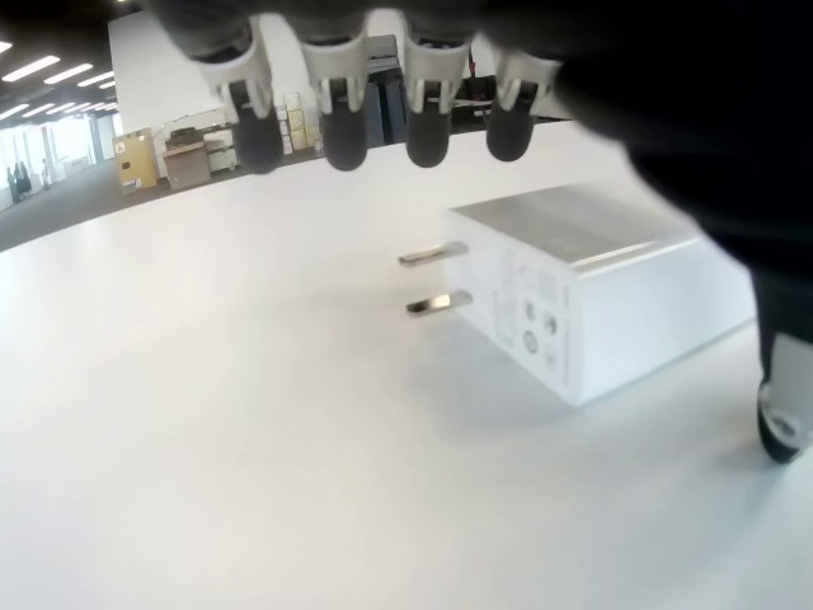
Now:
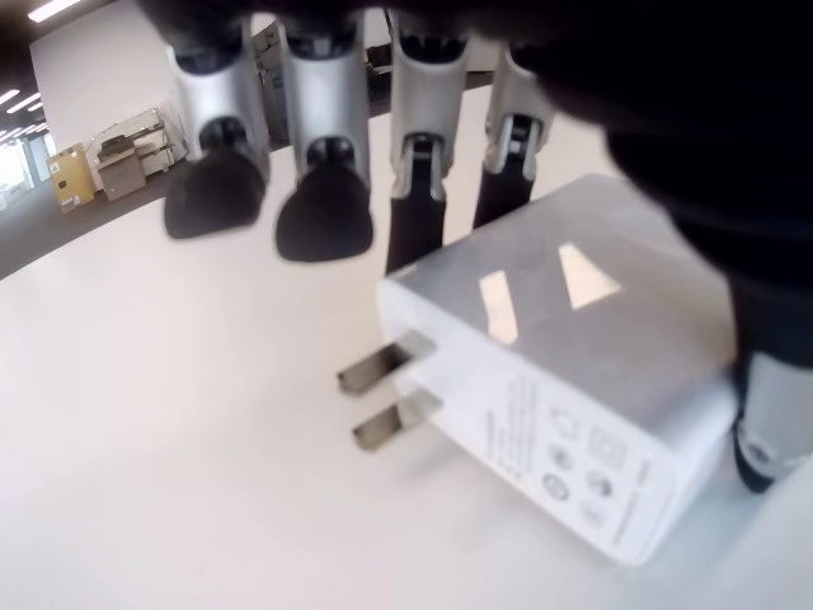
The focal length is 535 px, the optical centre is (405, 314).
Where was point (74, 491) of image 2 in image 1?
[110, 398]
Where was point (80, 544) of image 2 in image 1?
[105, 442]
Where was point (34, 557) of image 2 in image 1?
[52, 451]
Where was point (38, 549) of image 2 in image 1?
[58, 445]
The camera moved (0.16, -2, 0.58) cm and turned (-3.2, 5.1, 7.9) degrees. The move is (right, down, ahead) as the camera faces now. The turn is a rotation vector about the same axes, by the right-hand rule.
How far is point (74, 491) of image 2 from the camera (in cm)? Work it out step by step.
Same point in image 1: (110, 398)
Lens distortion: too large to triangulate
Depth ≈ 11.3 cm
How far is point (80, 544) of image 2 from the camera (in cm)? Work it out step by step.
Same point in image 1: (105, 442)
Lens distortion: too large to triangulate
Depth ≈ 9.6 cm
